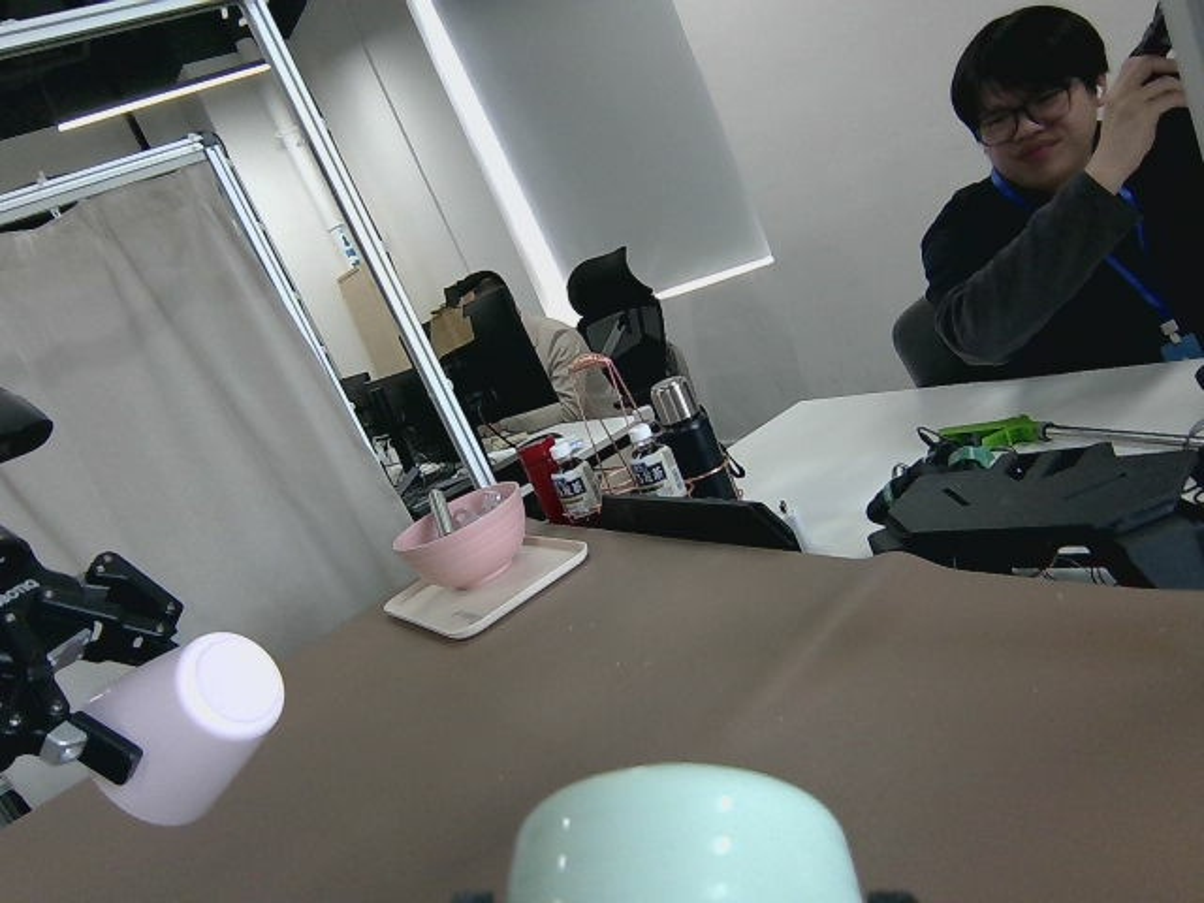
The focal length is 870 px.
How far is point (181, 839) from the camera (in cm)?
87.4
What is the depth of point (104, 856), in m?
0.914
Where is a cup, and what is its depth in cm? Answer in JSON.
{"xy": [674, 832], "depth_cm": 13.1}
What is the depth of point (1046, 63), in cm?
122.8
